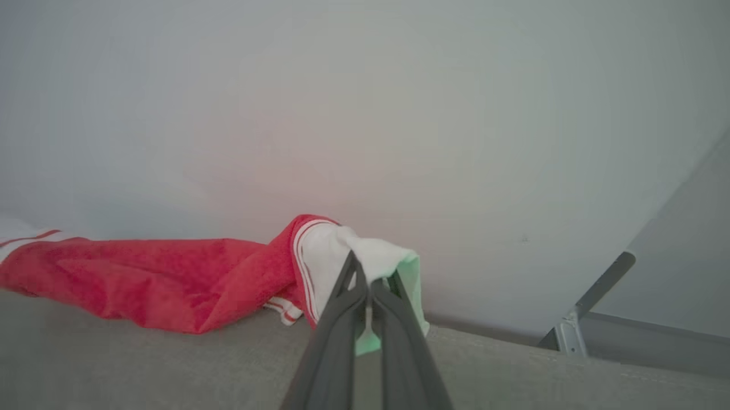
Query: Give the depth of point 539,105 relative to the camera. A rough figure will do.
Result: 23 centimeters
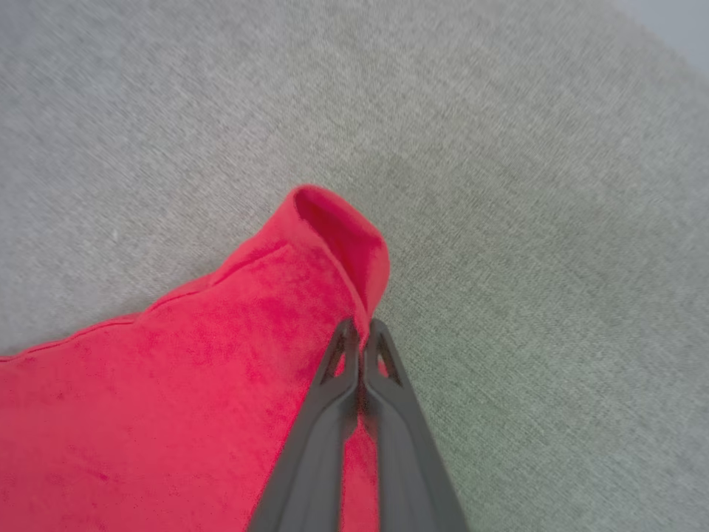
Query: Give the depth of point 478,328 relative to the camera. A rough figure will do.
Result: 13 centimeters
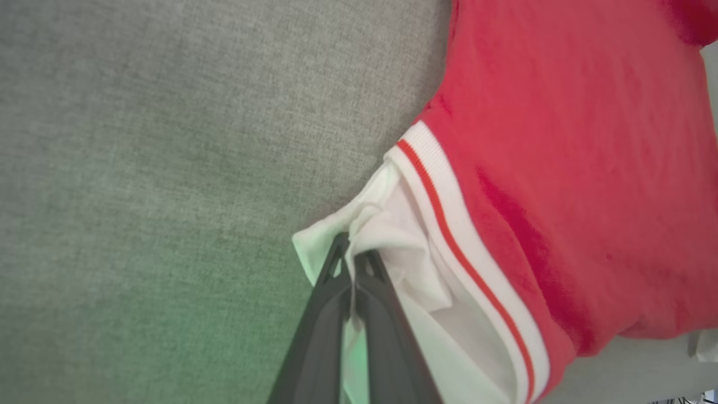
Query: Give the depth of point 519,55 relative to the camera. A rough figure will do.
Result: 14 centimeters
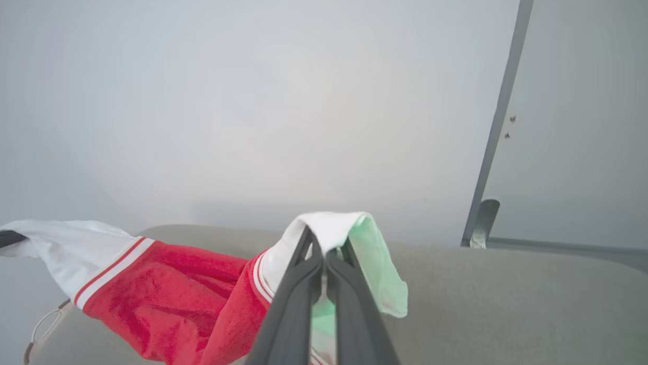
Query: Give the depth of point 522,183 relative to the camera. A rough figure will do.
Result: 58 centimeters
